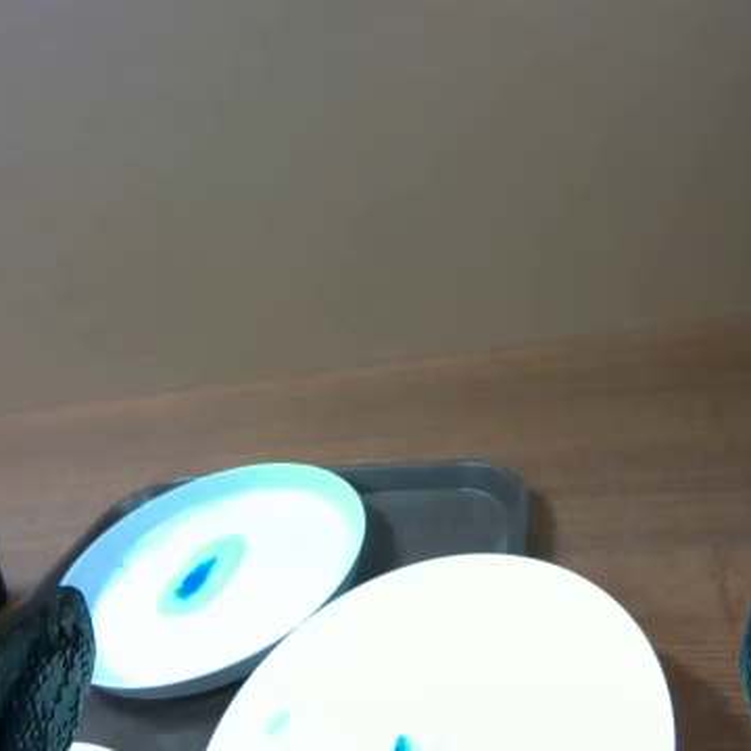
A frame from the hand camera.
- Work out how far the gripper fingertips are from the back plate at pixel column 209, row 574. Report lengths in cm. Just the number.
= 35.1
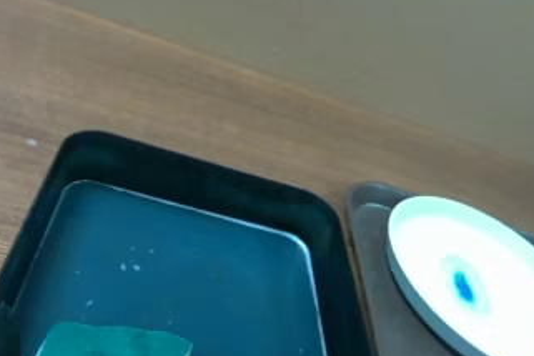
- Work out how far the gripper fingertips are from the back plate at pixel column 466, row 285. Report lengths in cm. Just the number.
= 38.5
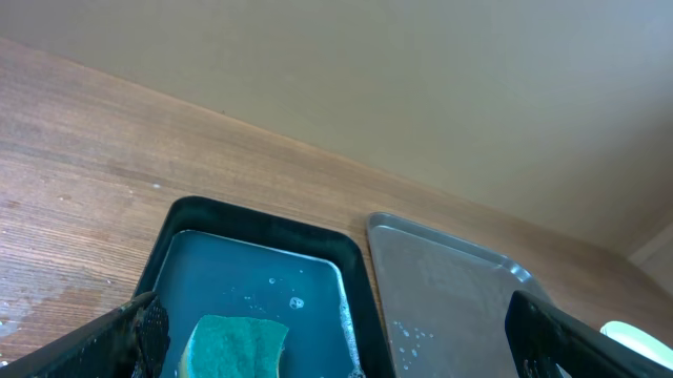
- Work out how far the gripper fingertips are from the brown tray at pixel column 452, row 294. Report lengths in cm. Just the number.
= 38.1
